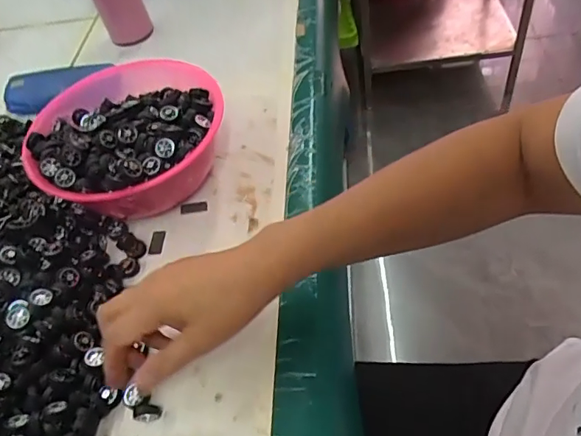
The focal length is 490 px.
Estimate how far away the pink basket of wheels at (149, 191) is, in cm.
51.1
